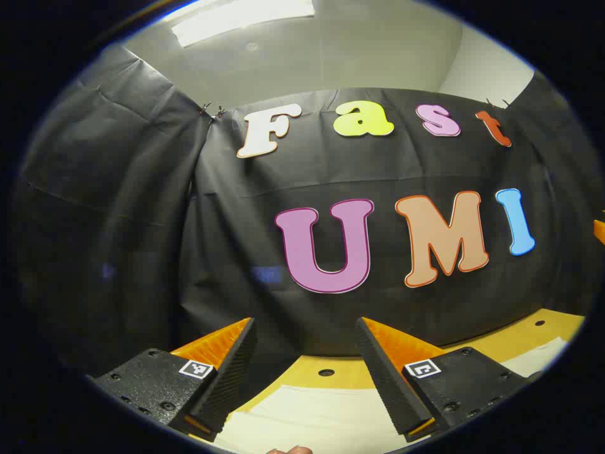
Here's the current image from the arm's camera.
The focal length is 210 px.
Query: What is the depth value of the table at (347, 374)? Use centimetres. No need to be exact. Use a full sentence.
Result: The distance from the camera to the table at (347, 374) is 47 cm.
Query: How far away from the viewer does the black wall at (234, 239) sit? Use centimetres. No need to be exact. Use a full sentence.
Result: Relative to the camera, the black wall at (234, 239) sits at a depth of 69 cm.
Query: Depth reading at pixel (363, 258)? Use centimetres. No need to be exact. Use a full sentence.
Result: From the viewpoint of this photo, pixel (363, 258) is 57 cm away.
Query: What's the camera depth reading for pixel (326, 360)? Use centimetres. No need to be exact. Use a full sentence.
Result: The range from the camera to pixel (326, 360) is 57 cm.
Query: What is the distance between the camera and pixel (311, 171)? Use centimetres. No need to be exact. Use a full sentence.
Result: The picture puts pixel (311, 171) at a depth of 66 cm.
